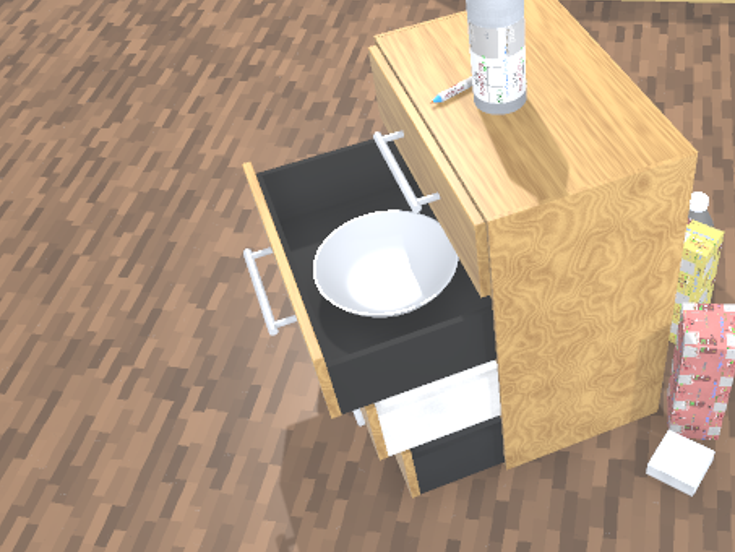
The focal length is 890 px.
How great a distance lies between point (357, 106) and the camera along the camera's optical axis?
1.853 meters

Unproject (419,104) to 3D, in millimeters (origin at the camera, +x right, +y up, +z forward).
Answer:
(61, 195, 1028)

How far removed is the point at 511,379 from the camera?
106.9cm

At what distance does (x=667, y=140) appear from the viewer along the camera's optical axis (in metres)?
0.922

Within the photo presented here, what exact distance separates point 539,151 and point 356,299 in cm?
32.5

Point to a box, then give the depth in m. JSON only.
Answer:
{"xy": [703, 369], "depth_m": 1.081}

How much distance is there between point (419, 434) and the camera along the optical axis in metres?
1.104

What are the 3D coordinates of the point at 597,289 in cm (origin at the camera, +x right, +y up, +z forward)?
(26.5, -1.5, 100.2)

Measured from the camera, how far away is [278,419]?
133.5 cm

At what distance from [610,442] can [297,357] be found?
503 millimetres

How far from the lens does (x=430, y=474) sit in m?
1.176

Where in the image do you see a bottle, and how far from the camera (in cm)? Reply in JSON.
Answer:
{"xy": [497, 33], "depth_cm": 92.2}

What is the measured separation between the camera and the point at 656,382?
1.178m

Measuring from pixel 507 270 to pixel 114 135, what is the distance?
1.200 metres

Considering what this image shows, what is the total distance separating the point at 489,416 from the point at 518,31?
47.7cm

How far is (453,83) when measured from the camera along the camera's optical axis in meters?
1.048

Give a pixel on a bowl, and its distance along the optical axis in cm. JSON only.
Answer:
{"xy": [385, 263], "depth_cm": 117.9}
